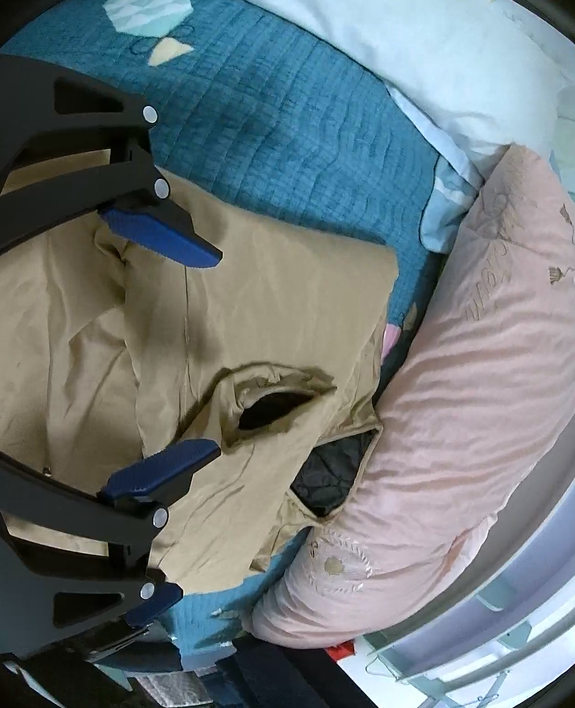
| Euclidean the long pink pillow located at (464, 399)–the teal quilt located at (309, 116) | 0.277 metres |
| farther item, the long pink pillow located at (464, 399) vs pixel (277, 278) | The long pink pillow located at (464, 399) |
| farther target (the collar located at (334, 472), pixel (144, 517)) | The collar located at (334, 472) |
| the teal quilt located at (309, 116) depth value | 0.156 metres |
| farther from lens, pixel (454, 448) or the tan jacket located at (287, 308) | Pixel (454, 448) |
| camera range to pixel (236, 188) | 0.160 metres |
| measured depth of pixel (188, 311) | 0.147 metres |
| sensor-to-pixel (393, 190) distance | 0.224 metres |
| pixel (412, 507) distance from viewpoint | 0.252 metres |
